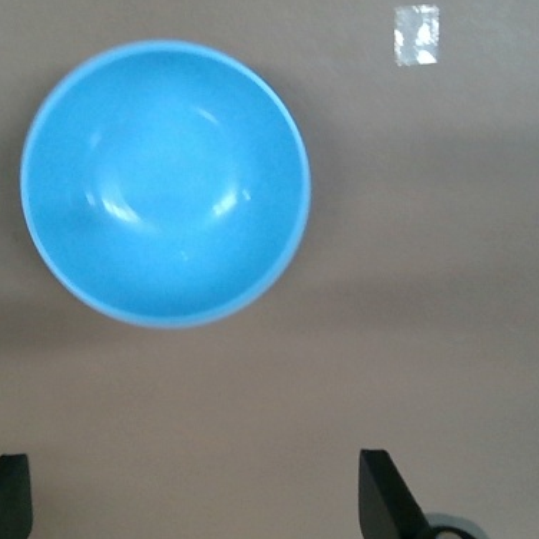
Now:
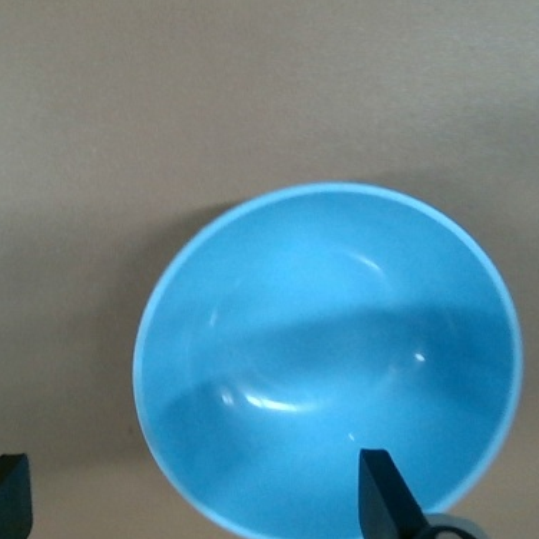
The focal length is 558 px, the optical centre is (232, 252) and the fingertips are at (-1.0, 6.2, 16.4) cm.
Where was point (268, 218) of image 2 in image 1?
[142, 65]
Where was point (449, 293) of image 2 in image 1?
[265, 152]
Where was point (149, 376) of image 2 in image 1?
[35, 179]
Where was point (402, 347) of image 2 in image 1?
[227, 193]
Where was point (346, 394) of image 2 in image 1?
[182, 222]
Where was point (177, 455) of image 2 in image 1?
[51, 240]
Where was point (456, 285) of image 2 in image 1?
[271, 147]
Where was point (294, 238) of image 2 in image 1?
[161, 87]
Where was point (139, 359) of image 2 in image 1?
[27, 162]
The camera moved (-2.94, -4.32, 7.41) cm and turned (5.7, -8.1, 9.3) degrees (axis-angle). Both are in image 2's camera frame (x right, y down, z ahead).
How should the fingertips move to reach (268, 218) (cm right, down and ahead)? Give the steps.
Match in image 1: (142, 65)
Lens distortion: small
Corrected for the turn = (142, 65) rotated by (-5.7, 8.1, -9.3) degrees = (199, 137)
Shift in y = 137 - 218 = -81 px
Pixels from centre = 137 - 252 = -115 px
Depth = (focal length · move down - pixels from centre · move ahead) / shift = (558 · (-4.32) - (-115) · 7.41) / (-81) = (-2410.56 - (-852.15)) / (-81) = -1558.41 / (-81) = 19.2 cm
Right of the camera = (x - centre x) · depth / focal length = (268 - 232) · 19.2 / 558 = 1.2 cm
Down from the camera = (y - centre y) · depth / focal length = (218 - 252) · 19.2 / 558 = -1.2 cm
From the fingertips = (right, down, depth) - fingertips = (1.2, -1.2, 19.2) - (-1.0, 6.2, 16.4) = (2.2, -7.4, 2.8) cm
Between the fingers? no
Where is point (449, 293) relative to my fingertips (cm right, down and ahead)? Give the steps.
Match in image 1: (265, 152)
Lens distortion: small
Corrected for the turn = (265, 152) rotated by (-5.7, 8.1, -9.3) degrees = (332, 197)
Shift in x = 332 - 449 = -117 px
Pixels from centre = 332 - 232 = 100 px
Depth = (focal length · move right - pixels from centre · move ahead) / shift = (558 · (-2.94) - 100 · 7.41) / (-117) = (-1640.52 - 741) / (-117) = -2381.52 / (-117) = 20.4 cm
Right of the camera = (x - centre x) · depth / focal length = (449 - 232) · 20.4 / 558 = 7.9 cm
Down from the camera = (y - centre y) · depth / focal length = (293 - 252) · 20.4 / 558 = 1.5 cm
From the fingertips = (right, down, depth) - fingertips = (7.9, 1.5, 20.4) - (-1.0, 6.2, 16.4) = (8.9, -4.7, 4.0) cm
Between the fingers? no
